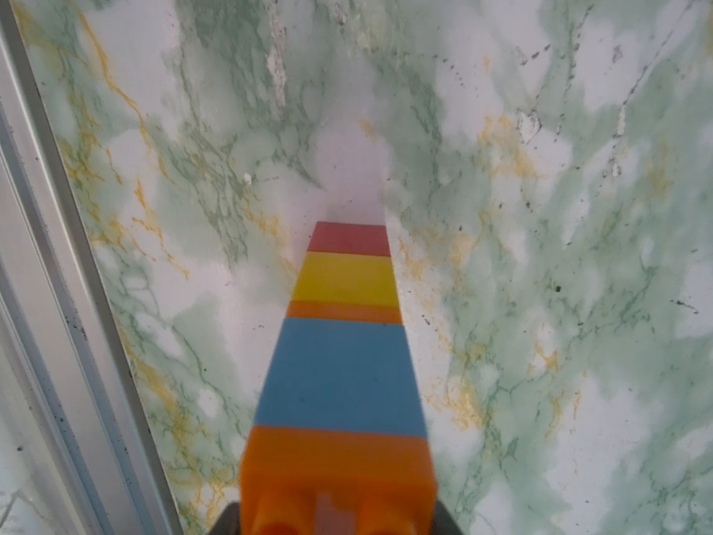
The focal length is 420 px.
> Give the depth of the point at 491,519 relative to the camera. [cm]
25.3 centimetres
> What's the distance from my viewpoint to the point at 466,401 in cm?
22.3 centimetres
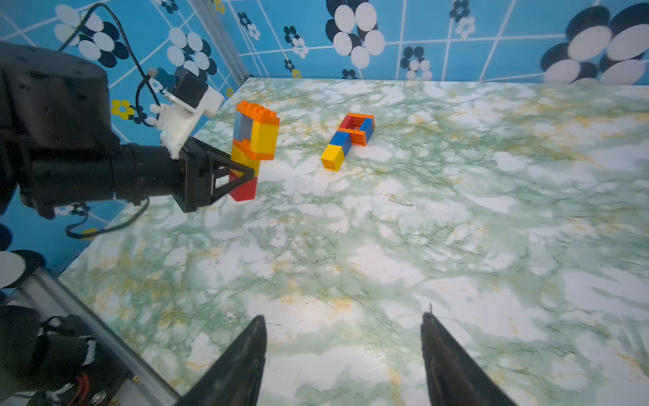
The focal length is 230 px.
> Give the depth of the point at 240,145 relative to the camera. [cm]
32.5 centimetres
> What's the distance from my viewpoint to the point at 533,116 in cm?
44.0 centimetres
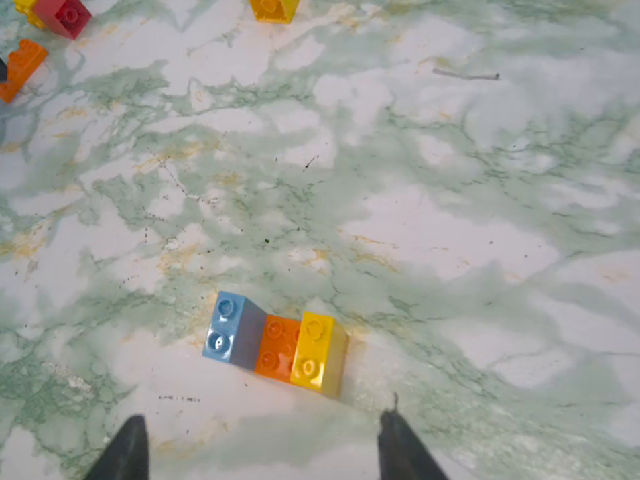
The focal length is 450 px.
> Give the depth of the point at 536,76 relative to the camera. [cm]
30.4 centimetres
> What's the distance from my viewpoint to the point at 48,219 in cm?
33.6 centimetres
